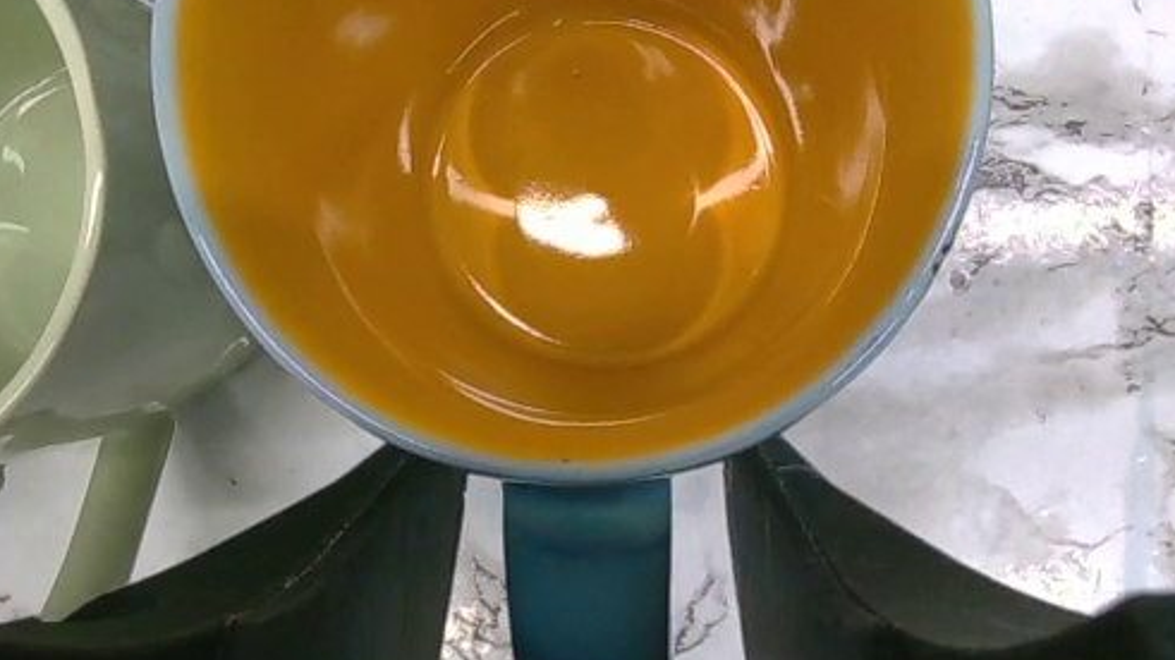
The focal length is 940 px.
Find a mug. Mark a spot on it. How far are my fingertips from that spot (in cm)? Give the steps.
Where the fingertips would meet: pixel (593, 436), depth ~ 14.9 cm
Mug: pixel (570, 49), depth ~ 13.3 cm
Forward = object depth - fingertip depth = 13.3 - 14.9 = -1.6 cm
Right of the fingertips ~ -0.3 cm
Down from the fingertips ~ -5.7 cm
Total distance = sqrt(forward**2 + right**2 + down**2) = sqrt((-1.6)**2 + (-0.3)**2 + (-5.7)**2) = 5.9 cm
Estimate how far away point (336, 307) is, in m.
0.103
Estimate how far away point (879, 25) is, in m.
0.106
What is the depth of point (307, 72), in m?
0.109
